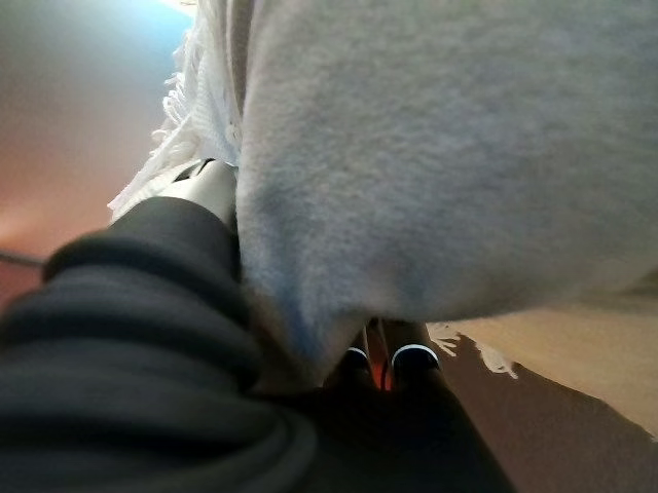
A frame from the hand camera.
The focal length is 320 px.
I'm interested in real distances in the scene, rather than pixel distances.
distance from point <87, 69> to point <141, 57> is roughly 13.3 cm
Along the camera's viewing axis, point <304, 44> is 7.3 cm out.
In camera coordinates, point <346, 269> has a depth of 7.4 cm.
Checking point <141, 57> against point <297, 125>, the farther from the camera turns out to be point <141, 57>.
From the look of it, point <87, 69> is 83.0 cm from the camera.
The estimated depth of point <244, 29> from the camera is 8.8 cm.
